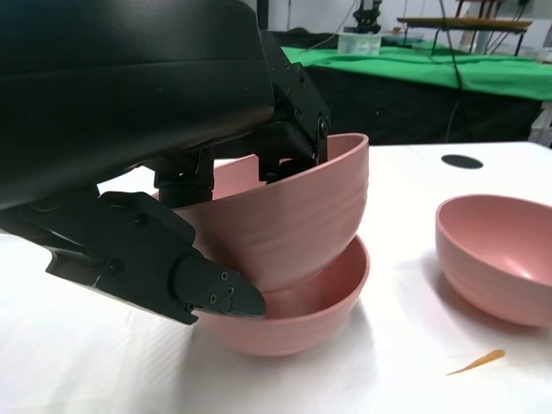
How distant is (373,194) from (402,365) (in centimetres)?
24.3

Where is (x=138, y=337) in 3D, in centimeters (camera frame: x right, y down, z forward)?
(-9.4, 8.7, 22.6)

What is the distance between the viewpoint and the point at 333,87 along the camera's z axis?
79.6 cm

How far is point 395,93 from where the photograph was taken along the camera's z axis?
81.3 centimetres

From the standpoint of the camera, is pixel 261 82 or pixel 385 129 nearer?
pixel 261 82

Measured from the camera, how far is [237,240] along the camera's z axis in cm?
12.5

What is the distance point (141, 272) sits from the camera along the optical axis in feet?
0.287

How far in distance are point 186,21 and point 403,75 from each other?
0.838m

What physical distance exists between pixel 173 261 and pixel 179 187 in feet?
0.160

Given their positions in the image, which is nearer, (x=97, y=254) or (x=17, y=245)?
(x=97, y=254)

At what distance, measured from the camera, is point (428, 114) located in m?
0.844

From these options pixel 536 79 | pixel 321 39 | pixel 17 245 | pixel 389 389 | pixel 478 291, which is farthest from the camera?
pixel 321 39

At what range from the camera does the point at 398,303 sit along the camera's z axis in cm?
25.8

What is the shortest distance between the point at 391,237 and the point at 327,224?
8.87 inches

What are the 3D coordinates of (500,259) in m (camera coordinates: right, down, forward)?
(0.188, 0.045, 0.289)

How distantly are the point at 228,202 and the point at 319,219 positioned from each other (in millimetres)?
35

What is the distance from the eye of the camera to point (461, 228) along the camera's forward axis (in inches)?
11.34

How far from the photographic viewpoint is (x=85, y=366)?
20.6 centimetres

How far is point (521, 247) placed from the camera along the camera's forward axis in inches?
11.18

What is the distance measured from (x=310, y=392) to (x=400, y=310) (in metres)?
0.096

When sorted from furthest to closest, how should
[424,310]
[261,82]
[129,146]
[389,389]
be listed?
[424,310], [389,389], [261,82], [129,146]

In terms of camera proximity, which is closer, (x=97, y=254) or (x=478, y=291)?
(x=97, y=254)

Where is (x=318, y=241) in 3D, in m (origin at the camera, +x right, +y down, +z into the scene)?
(0.015, 0.014, 0.133)
